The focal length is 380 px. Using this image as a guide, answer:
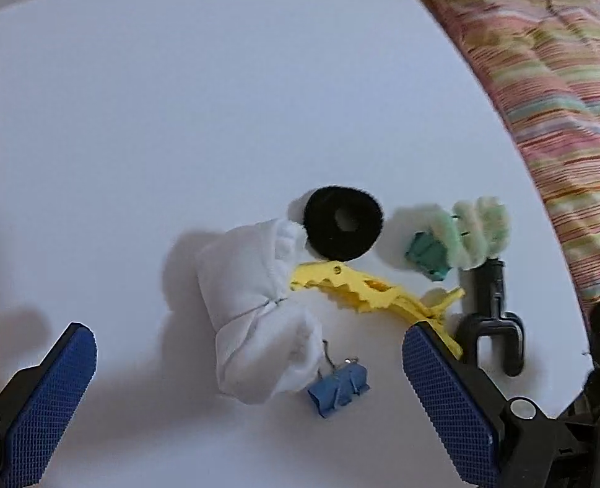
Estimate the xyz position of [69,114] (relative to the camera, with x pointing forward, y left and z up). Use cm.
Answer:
(16.6, 12.1, 6.8)

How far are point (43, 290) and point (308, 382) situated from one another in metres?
0.12

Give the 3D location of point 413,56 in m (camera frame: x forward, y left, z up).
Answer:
(0.247, -0.087, 0.135)

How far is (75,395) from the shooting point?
8.7 cm

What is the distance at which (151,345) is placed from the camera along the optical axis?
14.8 cm

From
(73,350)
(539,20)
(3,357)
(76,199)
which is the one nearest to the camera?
(73,350)

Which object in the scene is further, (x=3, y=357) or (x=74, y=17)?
(x=74, y=17)

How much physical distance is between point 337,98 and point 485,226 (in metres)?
0.11

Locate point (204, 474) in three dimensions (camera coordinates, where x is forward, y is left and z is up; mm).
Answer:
(137, 37, -99)

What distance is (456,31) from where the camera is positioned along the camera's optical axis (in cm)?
45.7

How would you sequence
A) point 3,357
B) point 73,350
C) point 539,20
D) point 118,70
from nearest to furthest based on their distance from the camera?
point 73,350 → point 3,357 → point 118,70 → point 539,20

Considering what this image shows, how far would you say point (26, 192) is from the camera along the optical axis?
149 mm

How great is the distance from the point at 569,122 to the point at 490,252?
364 mm

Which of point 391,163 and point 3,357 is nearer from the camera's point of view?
point 3,357

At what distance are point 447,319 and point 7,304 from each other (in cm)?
21.6

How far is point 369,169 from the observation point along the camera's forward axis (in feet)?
0.67

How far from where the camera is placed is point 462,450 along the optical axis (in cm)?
7.6

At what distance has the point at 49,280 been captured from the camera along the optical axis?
0.466ft

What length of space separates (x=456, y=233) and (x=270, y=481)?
13.9cm

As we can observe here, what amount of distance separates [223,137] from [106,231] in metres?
0.07

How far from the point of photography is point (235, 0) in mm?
220

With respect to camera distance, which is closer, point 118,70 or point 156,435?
point 156,435

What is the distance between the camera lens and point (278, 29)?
0.22 m
